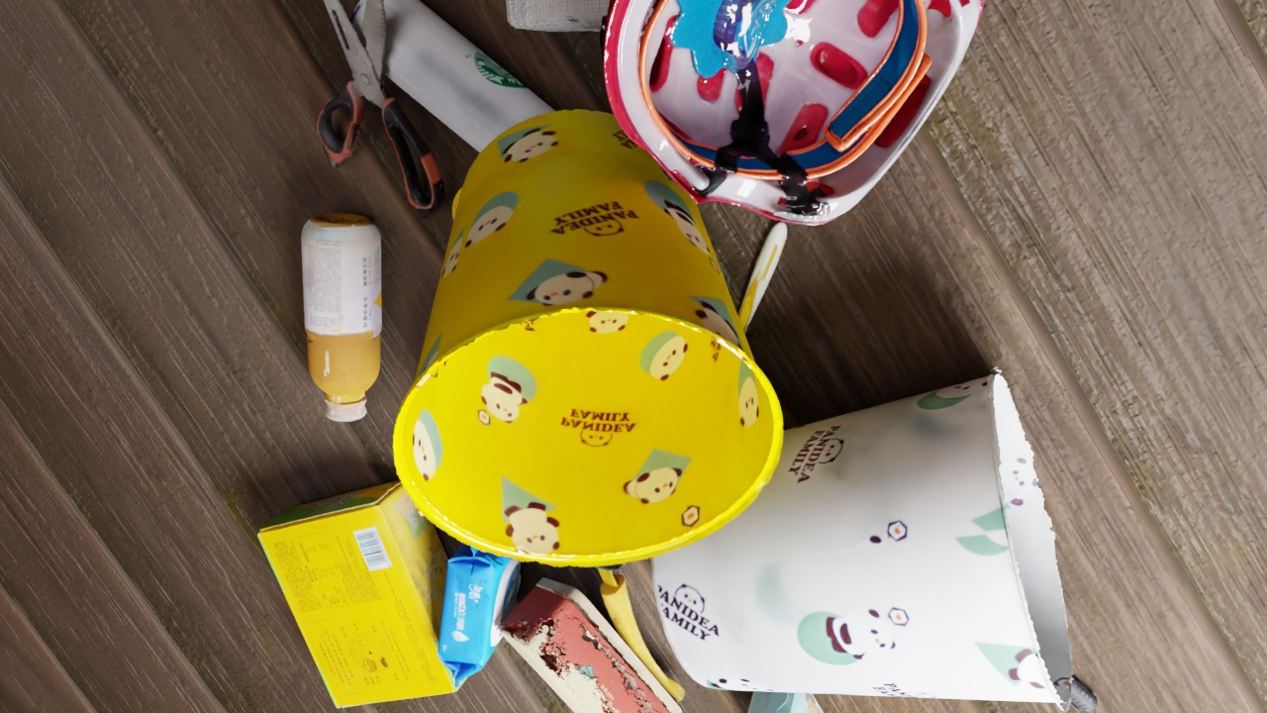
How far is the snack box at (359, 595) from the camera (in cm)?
91.7
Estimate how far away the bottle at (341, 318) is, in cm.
83.2
